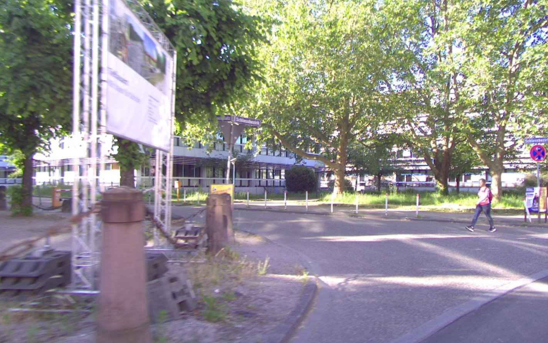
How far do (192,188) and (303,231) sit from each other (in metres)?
26.6

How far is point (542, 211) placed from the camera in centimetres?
1655

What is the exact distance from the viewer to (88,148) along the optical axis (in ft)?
12.6

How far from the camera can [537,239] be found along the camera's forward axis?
9431 millimetres

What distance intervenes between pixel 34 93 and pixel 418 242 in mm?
8907

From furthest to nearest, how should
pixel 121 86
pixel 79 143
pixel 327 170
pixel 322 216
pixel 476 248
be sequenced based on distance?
pixel 327 170, pixel 322 216, pixel 476 248, pixel 121 86, pixel 79 143

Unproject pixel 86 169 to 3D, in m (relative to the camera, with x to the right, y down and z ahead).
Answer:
(-1.94, -0.02, 3.91)

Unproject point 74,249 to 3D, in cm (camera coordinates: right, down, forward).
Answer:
(-390, 148, 737)

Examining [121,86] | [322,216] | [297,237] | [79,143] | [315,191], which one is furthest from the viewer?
[315,191]

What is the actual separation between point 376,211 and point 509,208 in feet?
20.6

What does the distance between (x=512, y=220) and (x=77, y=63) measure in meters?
14.5

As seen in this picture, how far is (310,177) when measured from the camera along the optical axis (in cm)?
4302

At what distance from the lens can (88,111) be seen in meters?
3.88

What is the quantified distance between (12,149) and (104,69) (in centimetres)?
1167

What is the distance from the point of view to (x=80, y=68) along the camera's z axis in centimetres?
381

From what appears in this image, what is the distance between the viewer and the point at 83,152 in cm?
388

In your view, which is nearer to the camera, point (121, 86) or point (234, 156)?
point (121, 86)

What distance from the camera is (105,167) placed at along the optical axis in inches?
154

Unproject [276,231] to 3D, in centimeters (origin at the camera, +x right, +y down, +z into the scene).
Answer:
(7, 172, 1133)

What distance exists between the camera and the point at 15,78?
720 centimetres

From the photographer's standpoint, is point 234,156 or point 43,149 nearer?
point 43,149

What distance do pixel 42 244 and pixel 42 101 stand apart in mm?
2871

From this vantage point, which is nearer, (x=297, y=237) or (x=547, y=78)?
(x=297, y=237)
